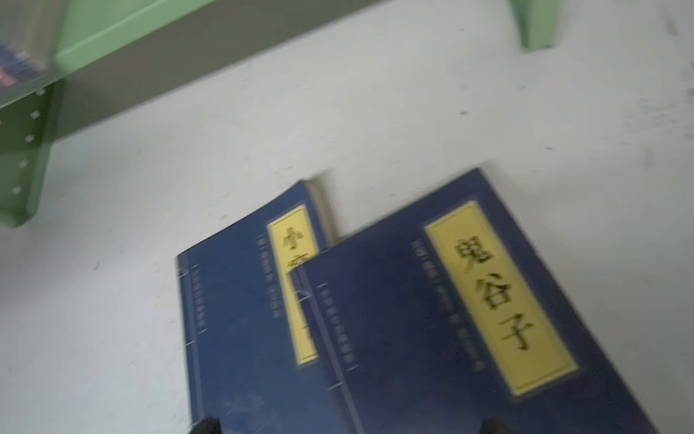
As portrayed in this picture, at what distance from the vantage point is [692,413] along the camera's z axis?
0.152 metres

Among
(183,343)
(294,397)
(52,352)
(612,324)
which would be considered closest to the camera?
(612,324)

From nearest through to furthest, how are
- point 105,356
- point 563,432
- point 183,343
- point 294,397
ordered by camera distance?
1. point 563,432
2. point 294,397
3. point 183,343
4. point 105,356

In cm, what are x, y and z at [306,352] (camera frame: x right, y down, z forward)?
(-2.4, 7.8, 21.4)

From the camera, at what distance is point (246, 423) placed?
0.215 meters

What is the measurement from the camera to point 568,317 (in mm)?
166

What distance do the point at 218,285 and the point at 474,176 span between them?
186 millimetres

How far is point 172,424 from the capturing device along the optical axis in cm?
24.4

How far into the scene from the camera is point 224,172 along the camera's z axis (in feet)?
0.979

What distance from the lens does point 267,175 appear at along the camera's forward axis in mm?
281

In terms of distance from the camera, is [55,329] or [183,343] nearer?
[183,343]

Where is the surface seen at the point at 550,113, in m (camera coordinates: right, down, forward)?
(0.123, -0.058, 0.215)

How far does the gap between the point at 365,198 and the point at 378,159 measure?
1.09 inches

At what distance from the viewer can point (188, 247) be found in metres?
0.288

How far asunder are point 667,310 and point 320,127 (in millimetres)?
231

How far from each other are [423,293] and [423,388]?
0.151 feet

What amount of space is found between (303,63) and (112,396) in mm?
291

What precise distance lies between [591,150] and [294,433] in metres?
0.227

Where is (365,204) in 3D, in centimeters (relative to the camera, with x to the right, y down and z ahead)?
(1.3, -0.8, 24.3)

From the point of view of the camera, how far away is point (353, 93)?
0.275m

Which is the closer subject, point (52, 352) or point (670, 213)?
point (670, 213)

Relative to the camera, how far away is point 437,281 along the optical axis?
0.642ft
